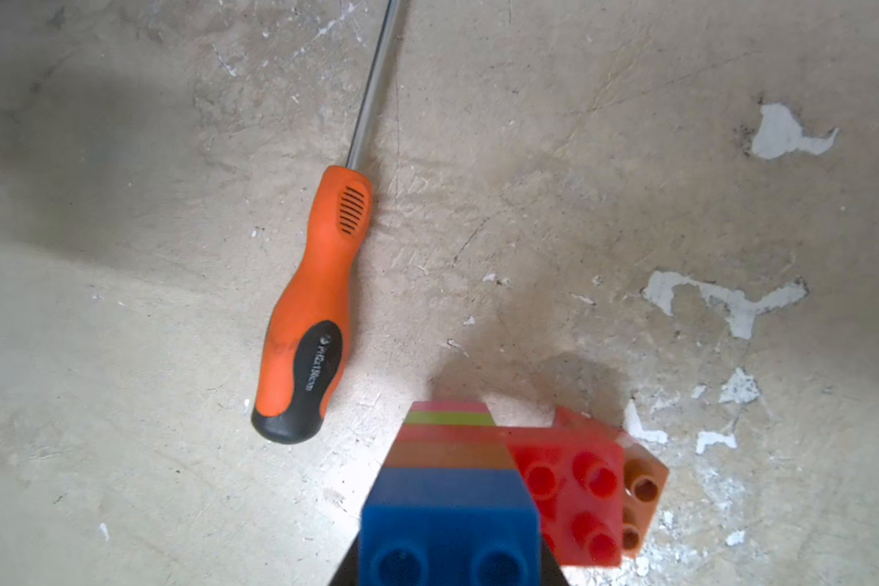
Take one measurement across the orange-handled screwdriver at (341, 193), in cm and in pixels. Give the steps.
Actual size ≈ 16.8 cm
Edge pixels: (284, 443), (376, 43)
Size in the image = sqrt((376 - 284)^2 + (443 - 43)^2) = 410 px
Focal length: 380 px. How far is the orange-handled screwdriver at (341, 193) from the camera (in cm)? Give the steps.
Depth = focal length * actual size / size in the image = 380 * 16.8 / 410 = 15.6 cm
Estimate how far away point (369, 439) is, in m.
0.178
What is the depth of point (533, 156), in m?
0.166
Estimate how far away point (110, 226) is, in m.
0.192
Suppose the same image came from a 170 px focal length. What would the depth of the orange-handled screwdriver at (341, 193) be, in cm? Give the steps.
Depth = focal length * actual size / size in the image = 170 * 16.8 / 410 = 7.0 cm
